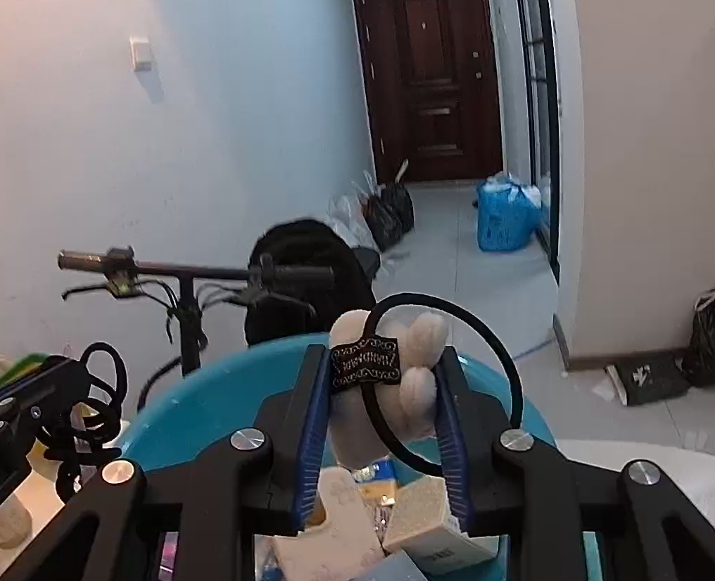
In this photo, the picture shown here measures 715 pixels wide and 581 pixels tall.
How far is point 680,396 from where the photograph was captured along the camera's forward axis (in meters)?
1.18

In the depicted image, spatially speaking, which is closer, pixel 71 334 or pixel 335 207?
pixel 71 334

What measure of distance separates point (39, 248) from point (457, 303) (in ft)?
5.86

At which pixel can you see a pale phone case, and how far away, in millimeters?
(329,565), 252 millimeters

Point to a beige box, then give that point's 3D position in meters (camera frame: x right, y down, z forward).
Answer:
(433,521), at (0.047, 0.150, 0.248)

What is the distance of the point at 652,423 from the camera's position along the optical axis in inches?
44.36

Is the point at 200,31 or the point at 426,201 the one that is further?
the point at 426,201

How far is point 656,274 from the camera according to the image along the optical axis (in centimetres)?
122.9

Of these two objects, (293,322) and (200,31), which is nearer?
(293,322)

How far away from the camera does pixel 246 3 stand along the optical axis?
157.7 centimetres

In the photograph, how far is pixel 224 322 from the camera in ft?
4.98

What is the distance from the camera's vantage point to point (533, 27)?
1.98 metres

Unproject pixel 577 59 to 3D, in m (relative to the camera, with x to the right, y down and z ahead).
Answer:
(0.649, -0.667, 1.023)

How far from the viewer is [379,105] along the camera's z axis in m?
3.69

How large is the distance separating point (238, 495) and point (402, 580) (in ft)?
0.78

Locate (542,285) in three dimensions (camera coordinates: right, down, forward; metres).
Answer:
(0.937, -0.011, 2.067)

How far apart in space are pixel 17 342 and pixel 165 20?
41.77 inches

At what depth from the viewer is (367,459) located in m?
0.11

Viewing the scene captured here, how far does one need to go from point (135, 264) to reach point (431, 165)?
3542 mm

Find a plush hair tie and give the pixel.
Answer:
(419, 346)
